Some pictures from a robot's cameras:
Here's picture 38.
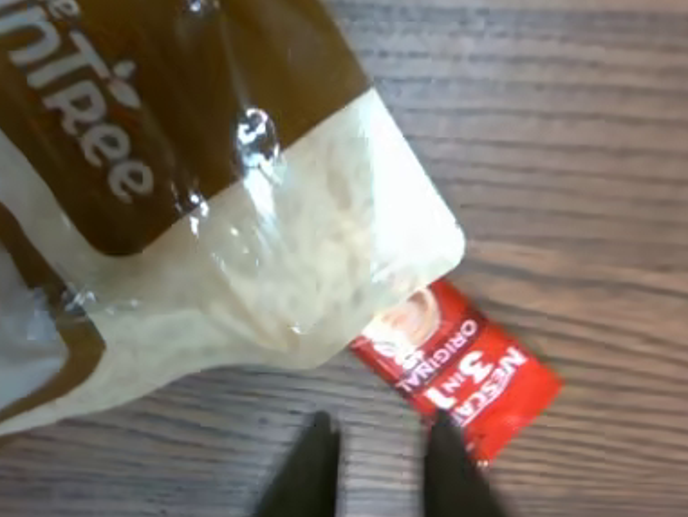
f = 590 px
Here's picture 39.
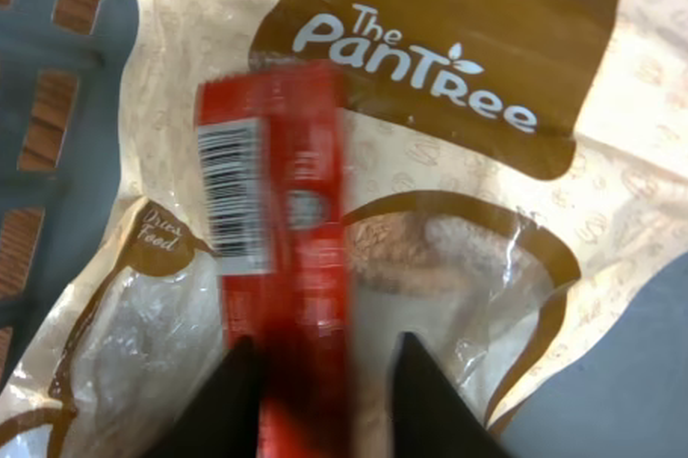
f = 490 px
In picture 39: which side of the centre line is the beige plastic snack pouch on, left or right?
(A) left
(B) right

B

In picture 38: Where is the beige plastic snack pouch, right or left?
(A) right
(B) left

B

